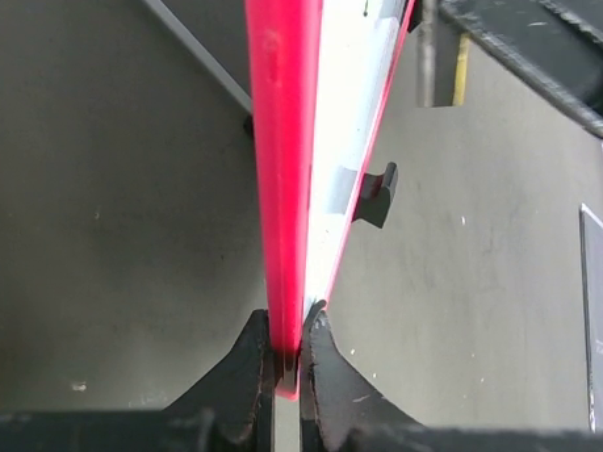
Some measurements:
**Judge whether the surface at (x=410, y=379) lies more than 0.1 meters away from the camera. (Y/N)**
Y

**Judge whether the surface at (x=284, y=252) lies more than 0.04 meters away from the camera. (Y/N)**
Y

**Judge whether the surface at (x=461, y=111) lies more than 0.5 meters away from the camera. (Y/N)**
N

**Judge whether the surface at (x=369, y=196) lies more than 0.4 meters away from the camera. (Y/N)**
N

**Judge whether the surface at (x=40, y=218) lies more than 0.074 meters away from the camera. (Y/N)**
Y

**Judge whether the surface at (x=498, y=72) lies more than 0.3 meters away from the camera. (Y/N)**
Y

